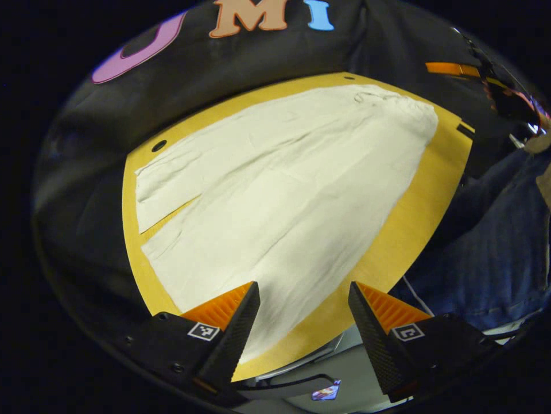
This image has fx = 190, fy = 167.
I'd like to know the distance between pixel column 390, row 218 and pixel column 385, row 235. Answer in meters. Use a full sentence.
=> The 3D distance between pixel column 390, row 218 and pixel column 385, row 235 comes to 0.031 meters.
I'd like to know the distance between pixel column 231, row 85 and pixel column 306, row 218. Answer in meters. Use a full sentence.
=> The 3D distance between pixel column 231, row 85 and pixel column 306, row 218 comes to 0.569 meters.
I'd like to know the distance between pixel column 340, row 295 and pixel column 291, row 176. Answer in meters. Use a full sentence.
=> The 3D distance between pixel column 340, row 295 and pixel column 291, row 176 comes to 0.204 meters.
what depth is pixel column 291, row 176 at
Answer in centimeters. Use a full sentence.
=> Pixel column 291, row 176 has a depth from the camera of 28.3 centimeters.
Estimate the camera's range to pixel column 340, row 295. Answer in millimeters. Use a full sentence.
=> The camera is separated from pixel column 340, row 295 by 176 millimeters.
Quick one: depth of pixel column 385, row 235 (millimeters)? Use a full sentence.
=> From the lens, pixel column 385, row 235 is about 202 millimeters away.
